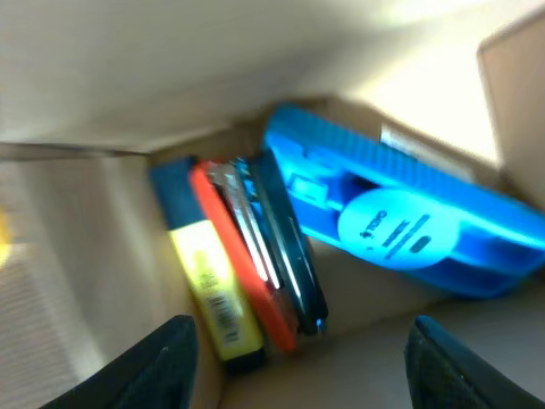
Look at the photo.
Quick check: how far is the spot at pixel column 44, row 238 from the spot at pixel column 475, row 134?
[1] 198 mm
[2] 134 mm
Answer: 1
How far is the spot at pixel column 228, row 380 from where the picture was taken?
[1] 197 mm
[2] 132 mm
[3] 89 mm
[4] 293 mm
Answer: 1
Is the spot at pixel column 44, row 238 nearer to the camera than the spot at pixel column 204, row 365, or the other way round?
[1] the spot at pixel column 204, row 365
[2] the spot at pixel column 44, row 238
Answer: 2
